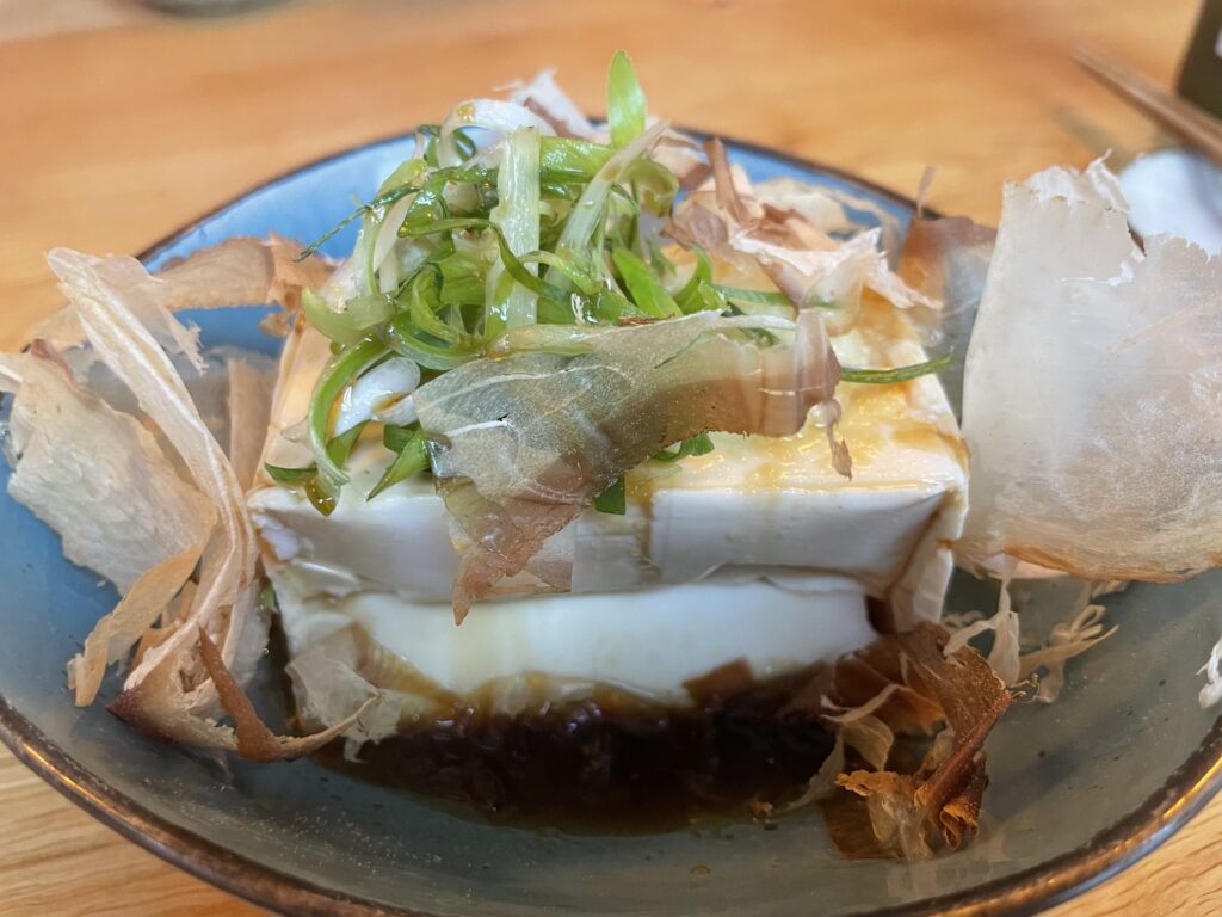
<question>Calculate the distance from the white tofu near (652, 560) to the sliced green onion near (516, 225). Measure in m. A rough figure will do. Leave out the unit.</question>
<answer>0.04</answer>
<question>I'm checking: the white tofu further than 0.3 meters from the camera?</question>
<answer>no</answer>
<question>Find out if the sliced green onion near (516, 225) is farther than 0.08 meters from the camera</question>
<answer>yes</answer>
